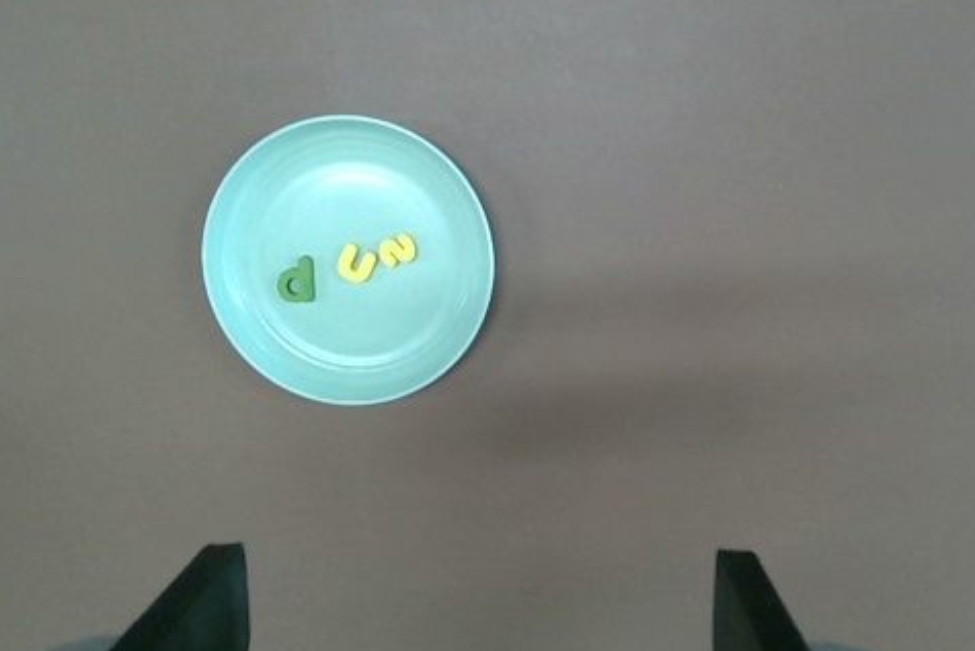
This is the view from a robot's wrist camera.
<question>Camera view: the mint-green plate at <364, 329> left or right of the gripper?
a) left b) right</question>
<answer>a</answer>
